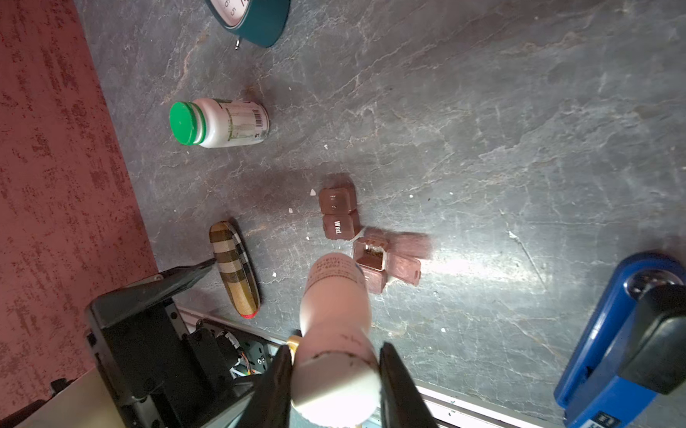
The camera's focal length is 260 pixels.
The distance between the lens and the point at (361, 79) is 10.6 in.
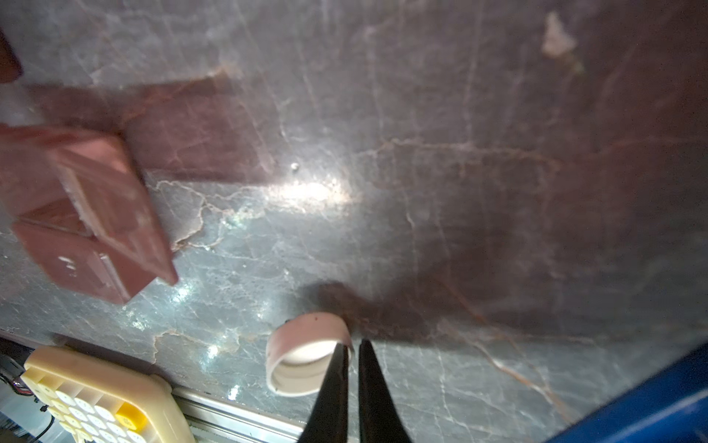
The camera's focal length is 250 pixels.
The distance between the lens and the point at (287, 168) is 2.9 in.
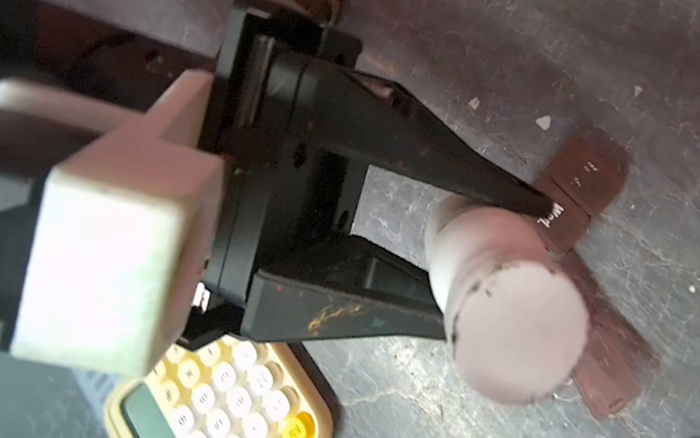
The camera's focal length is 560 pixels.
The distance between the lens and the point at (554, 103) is 12.9 in.
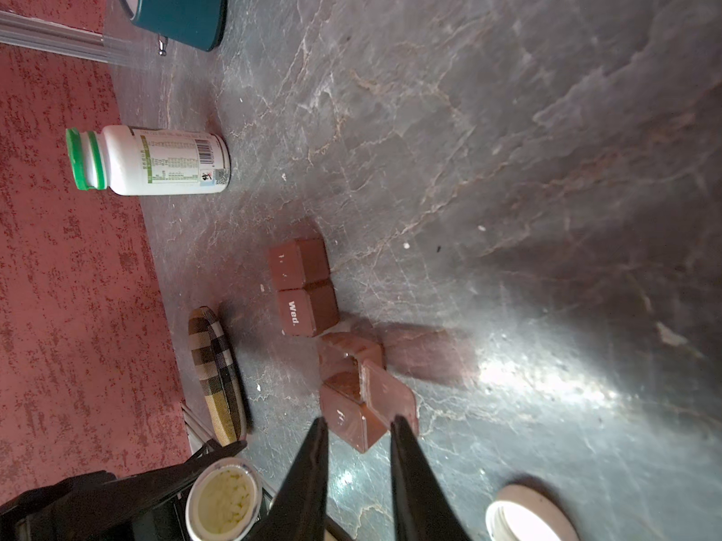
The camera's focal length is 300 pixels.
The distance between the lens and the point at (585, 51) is 3.5 in.
